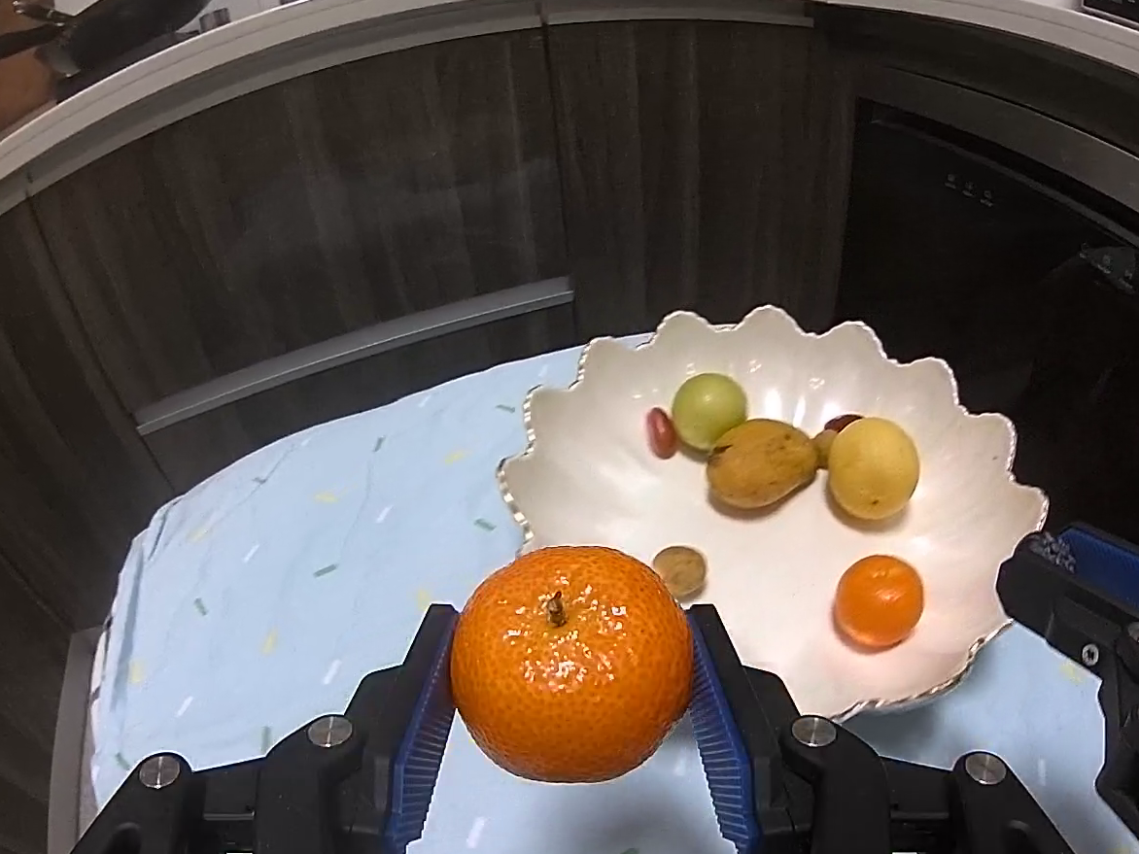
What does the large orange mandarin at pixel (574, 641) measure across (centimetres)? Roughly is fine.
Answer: 4 cm
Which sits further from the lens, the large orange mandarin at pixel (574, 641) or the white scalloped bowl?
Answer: The white scalloped bowl
